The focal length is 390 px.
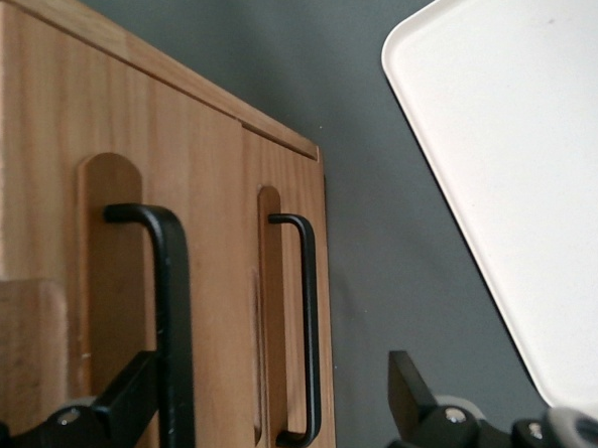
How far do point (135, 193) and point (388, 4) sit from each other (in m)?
0.345

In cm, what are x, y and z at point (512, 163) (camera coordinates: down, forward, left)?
(-5.3, 34.2, -18.8)

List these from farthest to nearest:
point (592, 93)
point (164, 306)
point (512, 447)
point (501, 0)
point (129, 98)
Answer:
point (501, 0) > point (592, 93) > point (129, 98) > point (164, 306) > point (512, 447)

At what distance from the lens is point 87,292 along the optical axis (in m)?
0.142

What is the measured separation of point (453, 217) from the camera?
36.2 centimetres

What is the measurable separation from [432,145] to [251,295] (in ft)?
0.742

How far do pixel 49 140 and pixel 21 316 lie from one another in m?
0.061

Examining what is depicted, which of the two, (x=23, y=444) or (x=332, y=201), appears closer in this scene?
(x=23, y=444)

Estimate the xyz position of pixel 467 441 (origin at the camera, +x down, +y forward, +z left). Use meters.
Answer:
(0.048, 0.086, -0.037)

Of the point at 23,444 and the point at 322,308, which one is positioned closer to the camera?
the point at 23,444

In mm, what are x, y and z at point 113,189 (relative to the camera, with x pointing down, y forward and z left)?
(-14, 155, 75)

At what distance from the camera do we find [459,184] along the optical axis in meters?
0.359

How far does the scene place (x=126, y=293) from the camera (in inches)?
6.18

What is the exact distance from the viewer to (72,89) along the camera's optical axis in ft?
0.475

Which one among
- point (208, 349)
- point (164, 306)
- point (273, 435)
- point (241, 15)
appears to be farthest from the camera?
point (241, 15)

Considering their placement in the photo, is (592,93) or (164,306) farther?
(592,93)

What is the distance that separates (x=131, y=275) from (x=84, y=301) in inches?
0.89

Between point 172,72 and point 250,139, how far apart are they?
83mm

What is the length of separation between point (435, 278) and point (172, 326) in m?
0.290

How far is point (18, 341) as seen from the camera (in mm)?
125

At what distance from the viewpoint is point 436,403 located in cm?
10.5

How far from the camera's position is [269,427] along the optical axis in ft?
0.889

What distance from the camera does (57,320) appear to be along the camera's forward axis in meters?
0.135
